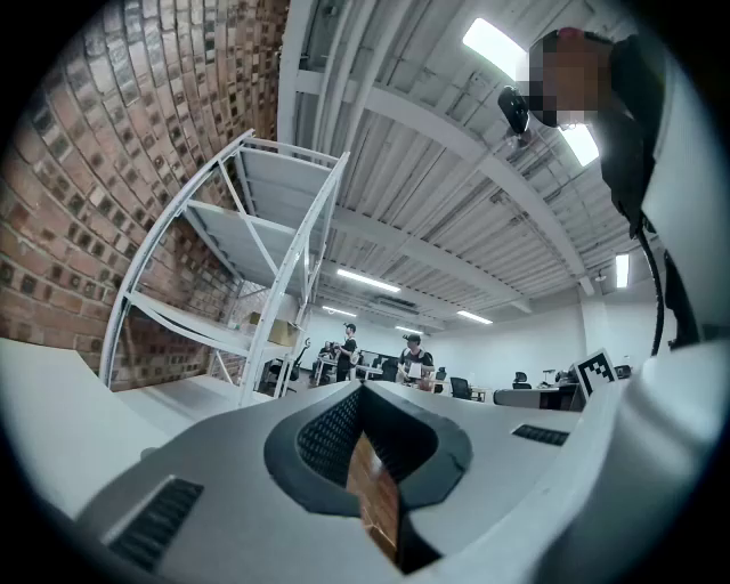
> Depth estimate for the surface at (462, 183), please.
131.9 cm
> Can you tell how far the surface at (513, 189) is from the camera?
115.3 cm
> Which one is farther, camera-wise: the surface at (398, 172) or the surface at (318, 183)?
the surface at (398, 172)
> 40 cm — is the surface at (307, 200) closer than that to the camera?
nope
> Determine whether the surface at (356, 191) is positioned farther from the camera than the surface at (221, 224).
yep
